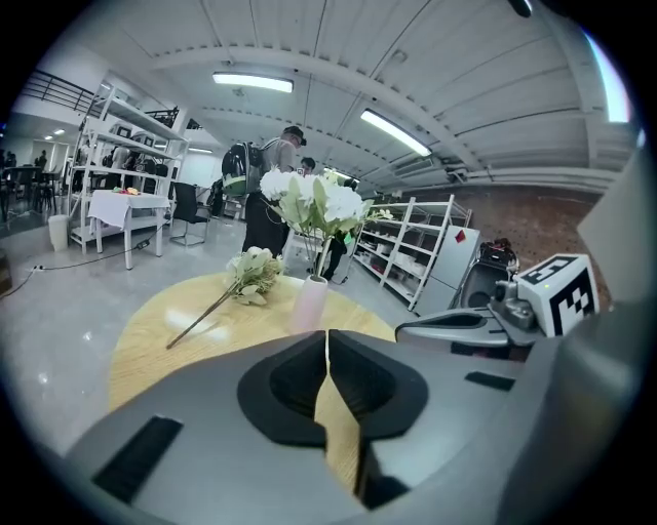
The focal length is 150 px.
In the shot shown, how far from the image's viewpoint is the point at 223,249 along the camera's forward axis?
8.037ft

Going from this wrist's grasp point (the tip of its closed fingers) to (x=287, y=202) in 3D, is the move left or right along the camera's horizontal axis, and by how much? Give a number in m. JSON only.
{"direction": "left", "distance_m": 0.070}

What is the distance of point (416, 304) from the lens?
242.2 centimetres

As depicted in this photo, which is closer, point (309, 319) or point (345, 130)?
point (309, 319)

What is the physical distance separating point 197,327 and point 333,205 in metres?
0.304

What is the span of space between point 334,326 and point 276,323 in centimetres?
14.8

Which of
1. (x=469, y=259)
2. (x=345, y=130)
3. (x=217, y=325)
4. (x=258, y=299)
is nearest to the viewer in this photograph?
(x=217, y=325)

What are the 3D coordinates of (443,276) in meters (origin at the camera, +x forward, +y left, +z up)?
(1.980, -1.747, -0.281)

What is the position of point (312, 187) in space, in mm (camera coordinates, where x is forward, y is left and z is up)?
(228, 21, 109)

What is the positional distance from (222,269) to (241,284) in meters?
1.947

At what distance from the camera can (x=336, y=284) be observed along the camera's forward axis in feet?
8.486

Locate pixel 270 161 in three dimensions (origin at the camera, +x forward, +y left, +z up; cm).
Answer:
(109.4, 45.0, 77.5)

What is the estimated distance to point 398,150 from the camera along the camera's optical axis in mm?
2733

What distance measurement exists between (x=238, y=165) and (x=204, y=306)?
1111 mm

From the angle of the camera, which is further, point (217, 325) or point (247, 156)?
point (247, 156)

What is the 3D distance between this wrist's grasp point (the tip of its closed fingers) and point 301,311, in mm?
180

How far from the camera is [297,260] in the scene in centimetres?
314.3

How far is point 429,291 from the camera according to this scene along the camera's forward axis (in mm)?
2167

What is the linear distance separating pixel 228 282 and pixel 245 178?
98.6cm

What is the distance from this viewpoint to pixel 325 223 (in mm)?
232

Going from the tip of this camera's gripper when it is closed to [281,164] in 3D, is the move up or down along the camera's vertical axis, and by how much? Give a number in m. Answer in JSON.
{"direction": "up", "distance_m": 0.787}

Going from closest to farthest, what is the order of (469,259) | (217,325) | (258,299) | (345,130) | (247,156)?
1. (217,325)
2. (258,299)
3. (247,156)
4. (469,259)
5. (345,130)

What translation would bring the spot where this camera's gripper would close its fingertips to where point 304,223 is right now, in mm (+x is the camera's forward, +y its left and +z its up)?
(144, 45, 111)

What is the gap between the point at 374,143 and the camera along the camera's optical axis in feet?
9.238

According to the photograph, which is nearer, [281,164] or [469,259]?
[281,164]

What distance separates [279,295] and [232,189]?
1039mm

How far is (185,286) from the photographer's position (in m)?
0.281
